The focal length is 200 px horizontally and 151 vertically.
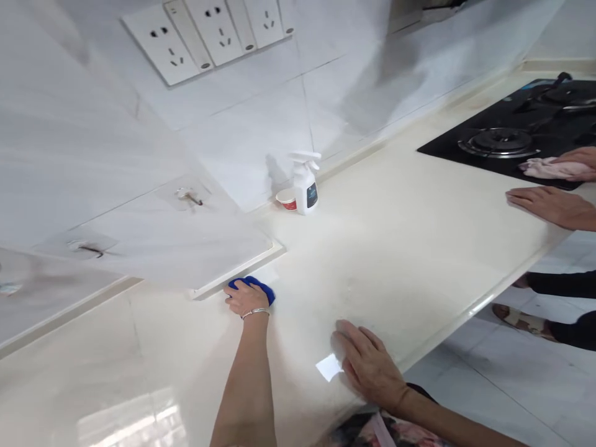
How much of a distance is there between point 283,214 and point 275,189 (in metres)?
0.114

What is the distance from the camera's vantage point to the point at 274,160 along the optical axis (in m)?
0.553

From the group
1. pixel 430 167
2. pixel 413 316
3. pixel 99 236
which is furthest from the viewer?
pixel 430 167

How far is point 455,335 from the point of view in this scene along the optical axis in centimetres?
102.5

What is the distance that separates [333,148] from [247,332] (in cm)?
69.8

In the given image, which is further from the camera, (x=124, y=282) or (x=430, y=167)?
(x=430, y=167)

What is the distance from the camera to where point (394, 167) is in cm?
74.0

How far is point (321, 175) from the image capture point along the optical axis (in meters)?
0.724

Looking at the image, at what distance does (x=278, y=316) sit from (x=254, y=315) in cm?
8.7

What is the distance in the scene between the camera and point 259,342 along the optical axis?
0.370 meters

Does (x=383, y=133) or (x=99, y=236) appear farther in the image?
(x=383, y=133)

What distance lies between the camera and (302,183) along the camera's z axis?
55.1cm

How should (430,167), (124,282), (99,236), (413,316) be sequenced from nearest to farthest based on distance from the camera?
(99,236) < (413,316) < (124,282) < (430,167)

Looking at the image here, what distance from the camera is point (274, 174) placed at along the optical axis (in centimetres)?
59.9

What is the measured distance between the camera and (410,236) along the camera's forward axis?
572 mm

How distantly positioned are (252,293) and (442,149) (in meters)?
0.877

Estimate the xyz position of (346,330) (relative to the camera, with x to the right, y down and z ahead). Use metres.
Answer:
(0.097, 0.292, 0.432)

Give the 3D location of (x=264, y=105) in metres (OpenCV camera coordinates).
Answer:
(-0.073, -0.331, 0.424)

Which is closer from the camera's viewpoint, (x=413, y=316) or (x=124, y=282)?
(x=413, y=316)

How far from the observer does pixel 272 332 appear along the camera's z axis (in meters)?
0.464

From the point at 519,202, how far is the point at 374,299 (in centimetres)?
52.4

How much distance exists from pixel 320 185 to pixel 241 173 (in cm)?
31.3

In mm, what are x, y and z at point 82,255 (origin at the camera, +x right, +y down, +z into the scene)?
(-300, 58, 254)
